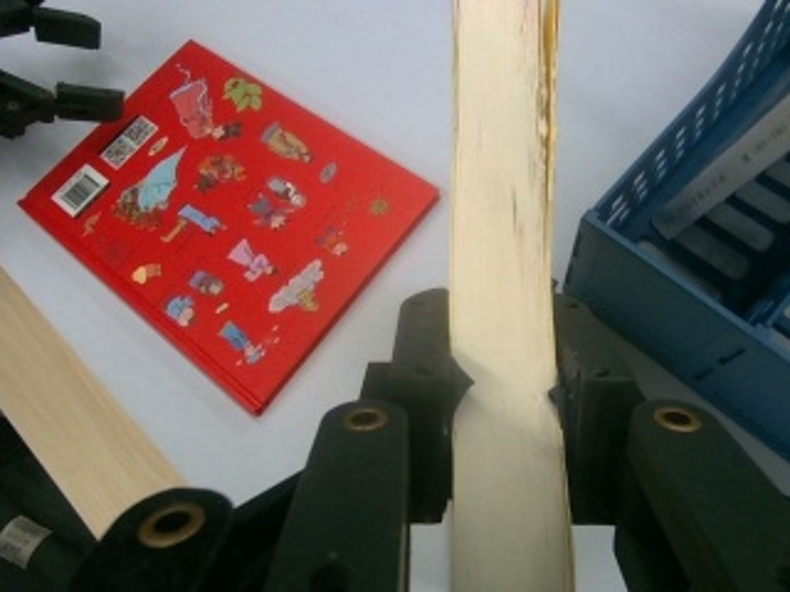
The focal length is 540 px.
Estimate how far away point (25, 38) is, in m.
0.45
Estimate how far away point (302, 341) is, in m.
0.31
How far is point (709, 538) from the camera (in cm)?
5.1
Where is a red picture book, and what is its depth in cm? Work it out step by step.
Pixel: (218, 203)
Endpoints: (137, 310), (304, 109)
Apparent size = √((304 − 137)² + (310 − 109)²) = 261 px
Physical size ≈ 17.3 cm
Distance from the camera = focal length × physical size ÷ apparent size = 540 × 17.3 ÷ 261 = 35.8 cm
